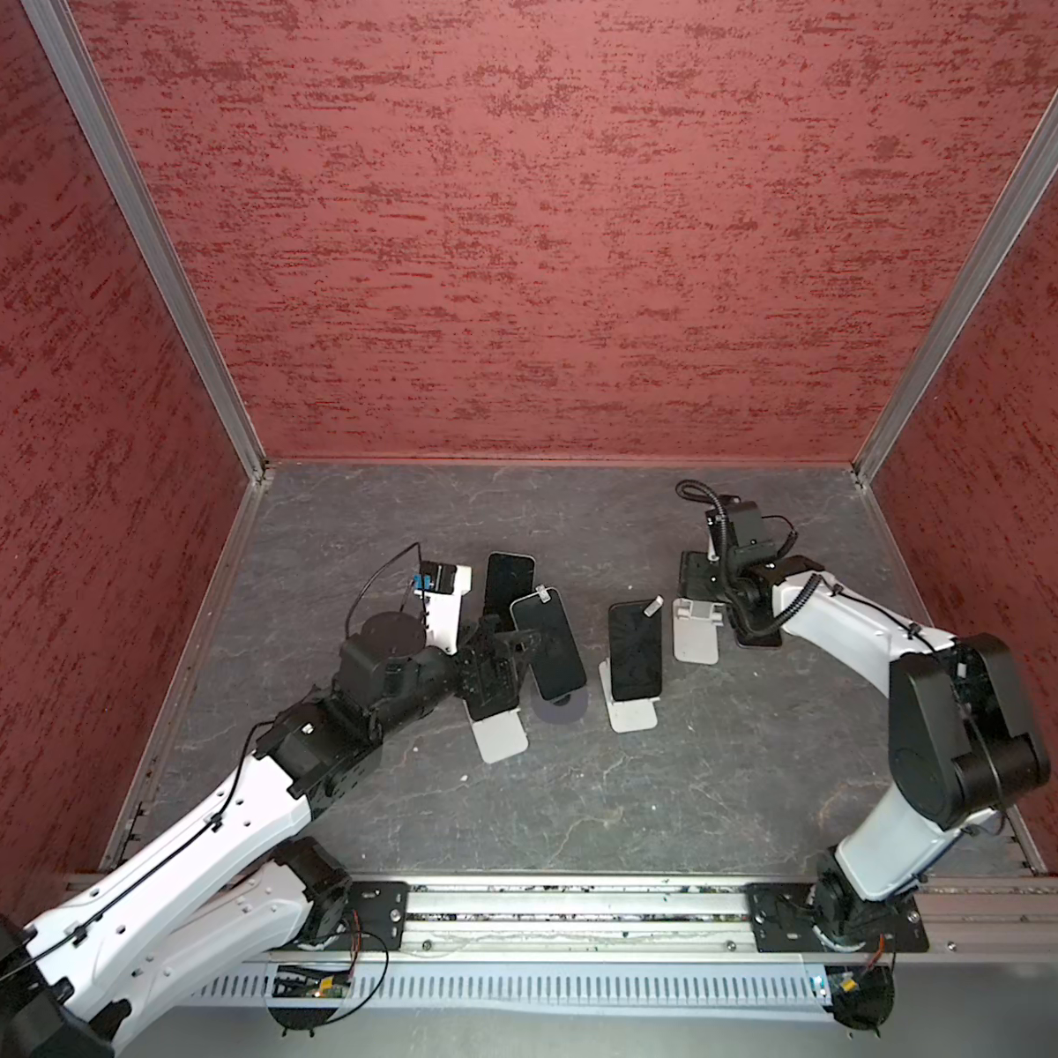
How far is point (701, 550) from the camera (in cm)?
111.2
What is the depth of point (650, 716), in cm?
91.2
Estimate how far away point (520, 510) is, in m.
1.17
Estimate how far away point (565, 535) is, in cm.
112.8
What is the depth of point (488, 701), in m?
0.65
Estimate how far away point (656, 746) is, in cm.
89.4
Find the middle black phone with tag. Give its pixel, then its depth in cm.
(637, 628), 85.5 cm
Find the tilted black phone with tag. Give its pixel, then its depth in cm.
(542, 617), 85.9 cm
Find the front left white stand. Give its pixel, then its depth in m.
(499, 735), 0.888 m
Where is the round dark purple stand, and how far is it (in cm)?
(566, 709), 92.4 cm
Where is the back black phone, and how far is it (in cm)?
(507, 576), 94.4 cm
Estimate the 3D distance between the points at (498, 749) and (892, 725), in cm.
51.8
